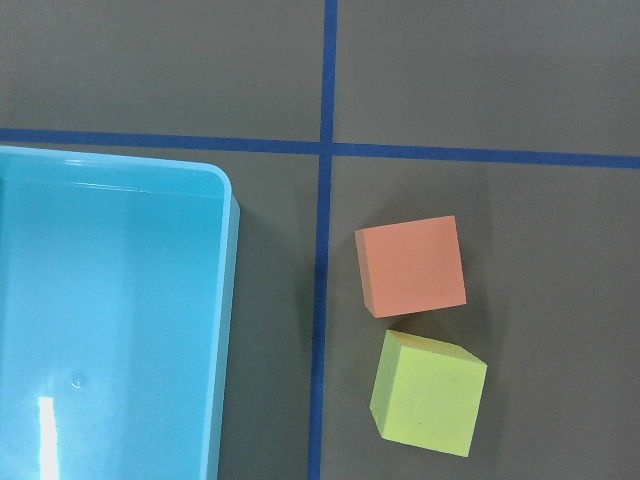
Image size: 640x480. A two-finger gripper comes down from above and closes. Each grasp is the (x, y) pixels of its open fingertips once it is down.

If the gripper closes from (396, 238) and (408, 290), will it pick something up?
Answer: No

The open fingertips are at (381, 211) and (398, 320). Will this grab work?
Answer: Yes

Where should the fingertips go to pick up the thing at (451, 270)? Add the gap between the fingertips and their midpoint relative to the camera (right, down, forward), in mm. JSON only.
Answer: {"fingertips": [[348, 273], [462, 255]], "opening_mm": 85, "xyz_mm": [63, 16, 342]}

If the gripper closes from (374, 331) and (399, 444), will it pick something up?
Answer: Yes

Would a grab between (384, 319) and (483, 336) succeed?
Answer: No

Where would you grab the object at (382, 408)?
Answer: [[367, 383], [474, 338]]

